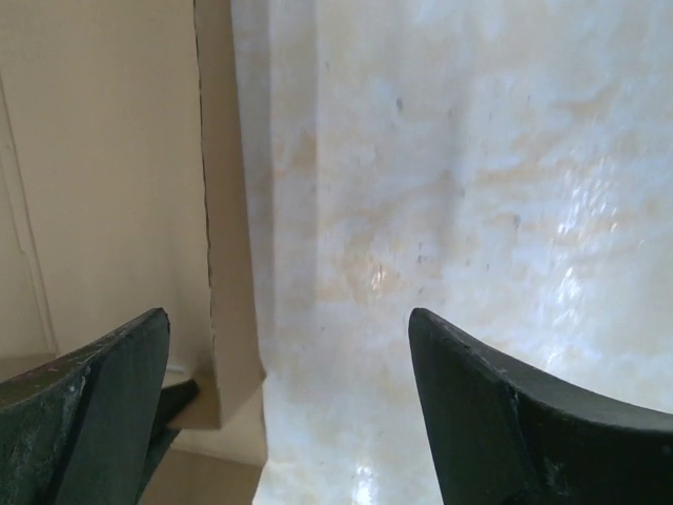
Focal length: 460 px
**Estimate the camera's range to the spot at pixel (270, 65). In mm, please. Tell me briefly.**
The spot at pixel (270, 65) has a depth from the camera of 252 millimeters.

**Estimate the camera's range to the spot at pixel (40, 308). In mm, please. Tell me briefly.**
The spot at pixel (40, 308) has a depth from the camera of 342 millimeters.

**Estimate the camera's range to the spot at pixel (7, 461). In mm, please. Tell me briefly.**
The spot at pixel (7, 461) has a depth from the camera of 61 millimeters.

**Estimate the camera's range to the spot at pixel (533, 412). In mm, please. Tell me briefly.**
The spot at pixel (533, 412) has a depth from the camera of 75 millimeters.

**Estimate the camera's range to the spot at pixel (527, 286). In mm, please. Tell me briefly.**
The spot at pixel (527, 286) has a depth from the camera of 244 millimeters.

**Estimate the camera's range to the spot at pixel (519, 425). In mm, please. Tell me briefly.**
The spot at pixel (519, 425) has a depth from the camera of 79 millimeters.

